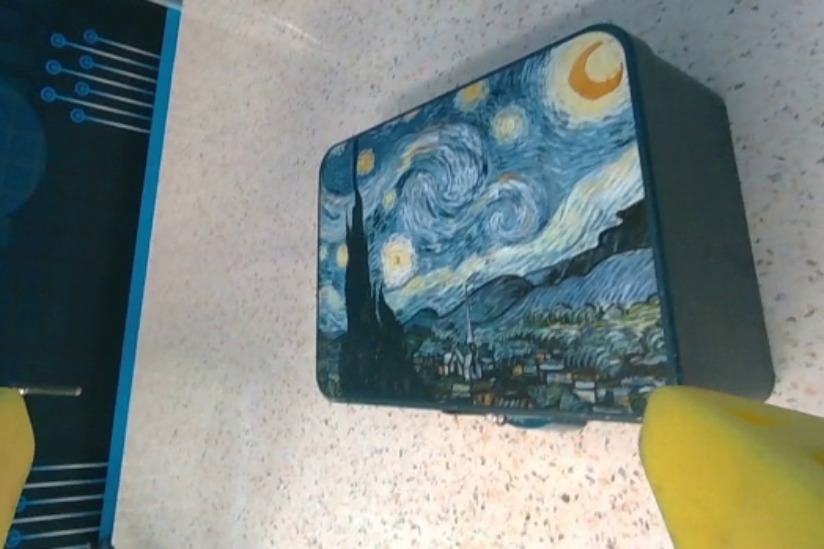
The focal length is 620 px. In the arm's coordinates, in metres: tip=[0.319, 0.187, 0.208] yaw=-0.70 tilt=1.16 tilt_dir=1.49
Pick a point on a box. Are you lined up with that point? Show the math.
Box: pixel (537, 254)
Where the gripper would land, going straight down: (815, 422)
Offset right in the picture ~ -0.044 m
Offset up in the picture ~ 0.055 m
Picture right, in the arm's axes = (cos(yaw), sin(yaw)) = (cos(-0.70), sin(-0.70)) = (0.765, -0.644)
Picture up, in the arm's axes = (-sin(yaw), cos(yaw)) = (0.644, 0.765)
Move = offset right * picture right + offset up * picture up = -0.044 * (0.765, -0.644) + 0.055 * (0.644, 0.765) = (0.002, 0.070) m
New position = tip + move = (0.319, 0.187) + (0.002, 0.070) = (0.321, 0.257) m
Distance to move = sqrt(0.002**2 + 0.070**2) = 0.070 m
Lined up (within 0.02 m)? 0.070 >= 0.02, so no
